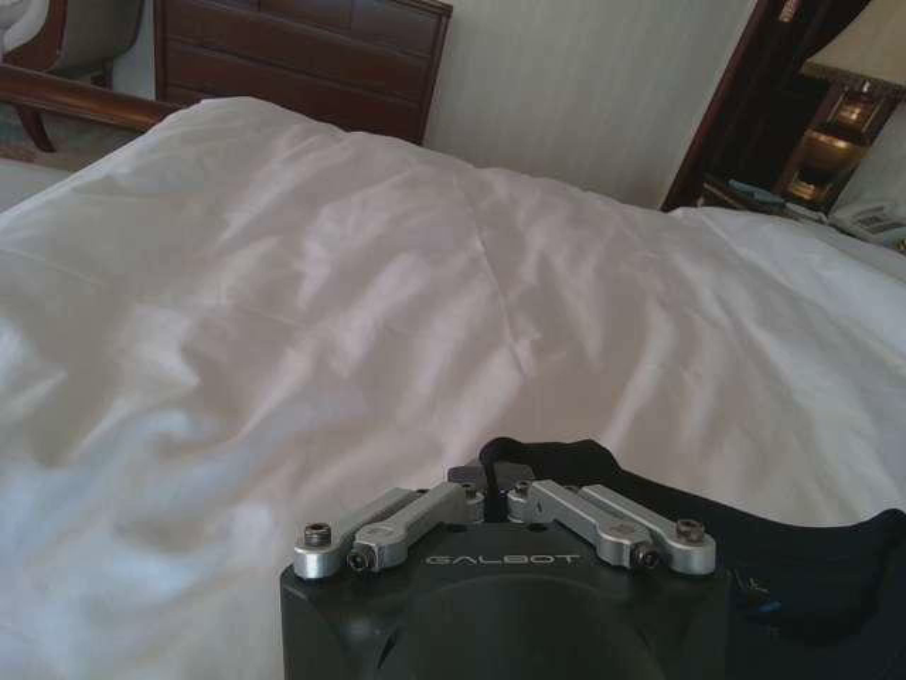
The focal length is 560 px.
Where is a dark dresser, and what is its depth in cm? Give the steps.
Location: (354, 64)
Edge pixels: (156, 28), (436, 73)
Size in the image = sqrt((436 - 156)**2 + (73 - 28)**2) = 284 px
True size ~ 112.0 cm
Distance = focal length * true size / size in the image = 560 * 112.0 / 284 = 220.8 cm
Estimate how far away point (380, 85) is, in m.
2.38
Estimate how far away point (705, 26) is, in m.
2.84
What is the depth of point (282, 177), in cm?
77.2
